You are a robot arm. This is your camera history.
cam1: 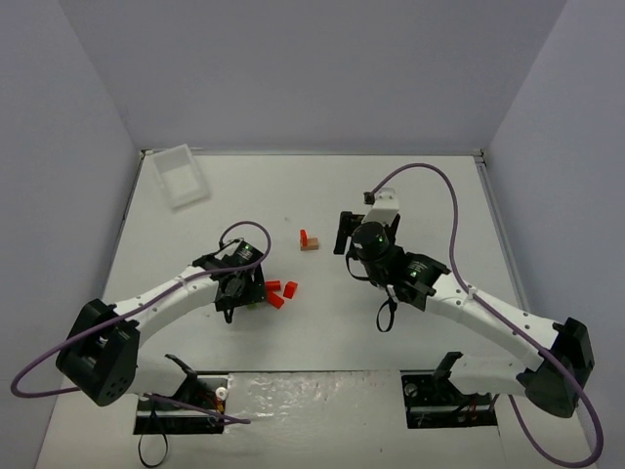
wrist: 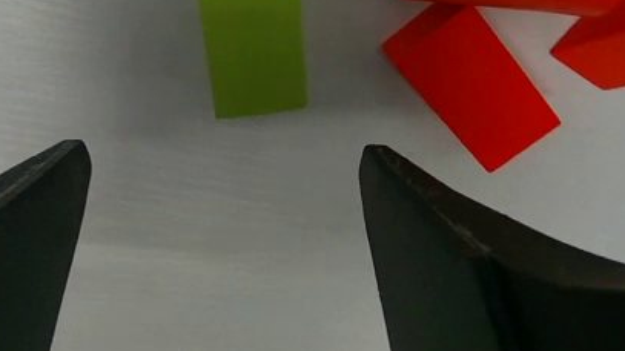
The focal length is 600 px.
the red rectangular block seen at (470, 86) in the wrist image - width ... 24 millimetres
